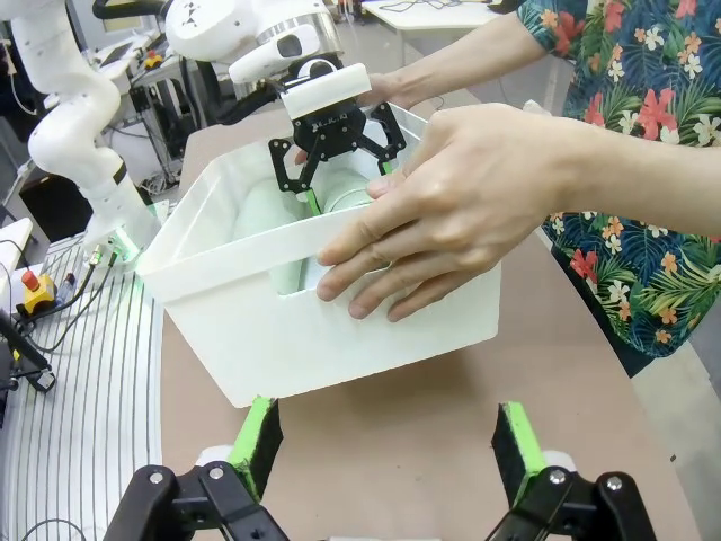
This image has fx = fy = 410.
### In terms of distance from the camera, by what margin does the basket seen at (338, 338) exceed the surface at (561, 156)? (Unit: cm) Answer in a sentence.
The extra depth of the basket seen at (338, 338) over the surface at (561, 156) is 12.3cm.

